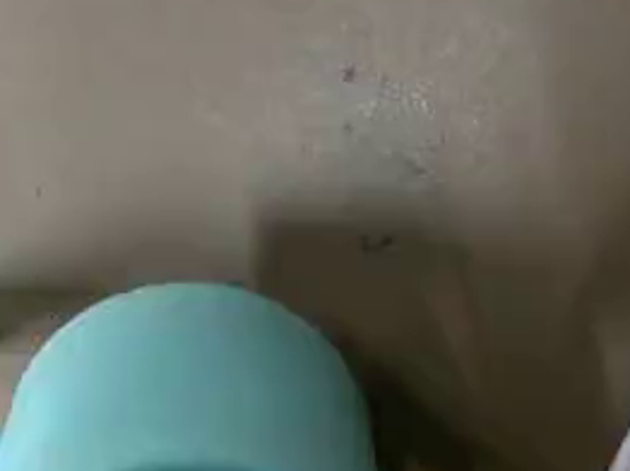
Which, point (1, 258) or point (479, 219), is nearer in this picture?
point (479, 219)

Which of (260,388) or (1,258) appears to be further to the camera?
(1,258)

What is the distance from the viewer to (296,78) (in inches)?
5.98

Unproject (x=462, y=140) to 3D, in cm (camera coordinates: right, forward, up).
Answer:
(2.1, 13.8, 1.4)

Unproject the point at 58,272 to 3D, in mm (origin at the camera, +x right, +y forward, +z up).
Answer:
(-58, 208, -8)

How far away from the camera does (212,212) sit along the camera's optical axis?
17.3 centimetres

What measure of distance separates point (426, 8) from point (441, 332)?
0.05m

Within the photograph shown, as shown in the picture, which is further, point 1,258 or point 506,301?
point 1,258

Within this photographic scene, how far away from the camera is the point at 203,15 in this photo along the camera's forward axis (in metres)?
0.16

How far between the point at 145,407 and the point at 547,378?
0.06 m

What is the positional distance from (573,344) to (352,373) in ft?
0.12

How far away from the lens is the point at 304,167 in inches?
6.20

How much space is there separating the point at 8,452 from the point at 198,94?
0.07 metres

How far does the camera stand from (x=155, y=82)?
6.73 inches

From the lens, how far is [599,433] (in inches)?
5.58

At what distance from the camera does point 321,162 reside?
15.5 centimetres

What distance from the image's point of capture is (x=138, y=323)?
142 mm
